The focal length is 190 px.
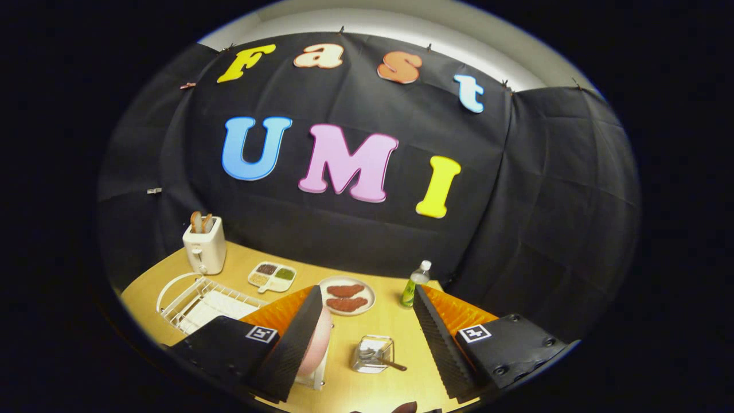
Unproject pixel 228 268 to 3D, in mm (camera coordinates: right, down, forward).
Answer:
(-497, 215, 485)

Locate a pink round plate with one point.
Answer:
(317,343)

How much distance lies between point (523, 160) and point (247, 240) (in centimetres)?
136.5

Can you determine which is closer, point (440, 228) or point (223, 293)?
point (223, 293)

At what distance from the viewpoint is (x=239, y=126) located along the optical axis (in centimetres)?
55.8

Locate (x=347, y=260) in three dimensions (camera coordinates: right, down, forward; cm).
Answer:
(-10.1, 22.2, 76.5)

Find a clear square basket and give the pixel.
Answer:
(373,354)

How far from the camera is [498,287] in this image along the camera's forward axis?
67.5 centimetres

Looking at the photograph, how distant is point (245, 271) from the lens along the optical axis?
51.0 centimetres

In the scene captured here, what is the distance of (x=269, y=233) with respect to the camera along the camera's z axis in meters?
0.694

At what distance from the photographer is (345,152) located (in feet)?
2.168

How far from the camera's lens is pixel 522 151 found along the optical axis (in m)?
0.667

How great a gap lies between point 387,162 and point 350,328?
2.129 feet

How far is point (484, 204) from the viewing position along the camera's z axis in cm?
81.3

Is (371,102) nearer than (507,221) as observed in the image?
Yes

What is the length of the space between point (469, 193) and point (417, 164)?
0.998 feet

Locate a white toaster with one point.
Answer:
(204, 245)

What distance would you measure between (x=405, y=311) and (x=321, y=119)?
82.0 centimetres

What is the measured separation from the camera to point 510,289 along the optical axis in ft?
2.012

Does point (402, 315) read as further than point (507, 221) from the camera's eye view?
No
